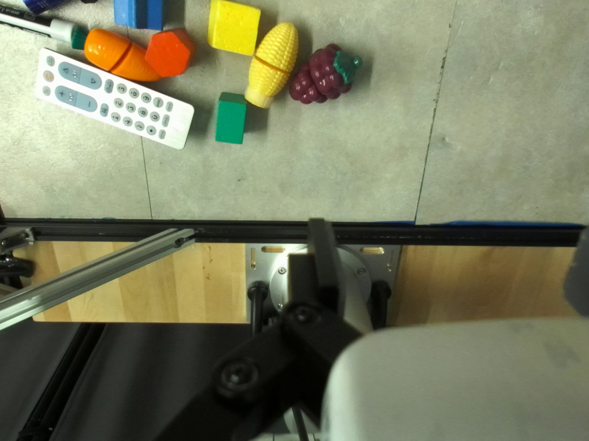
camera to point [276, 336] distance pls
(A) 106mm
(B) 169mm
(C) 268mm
(A)
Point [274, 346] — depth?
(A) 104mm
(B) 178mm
(A)
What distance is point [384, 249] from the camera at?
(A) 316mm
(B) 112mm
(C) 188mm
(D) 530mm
(D)
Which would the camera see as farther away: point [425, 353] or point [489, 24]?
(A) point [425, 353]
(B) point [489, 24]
(B)
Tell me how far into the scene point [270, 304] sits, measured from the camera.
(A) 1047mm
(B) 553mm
(B)
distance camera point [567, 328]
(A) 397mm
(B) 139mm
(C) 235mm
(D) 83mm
(D)
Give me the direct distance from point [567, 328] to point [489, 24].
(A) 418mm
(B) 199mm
(A)
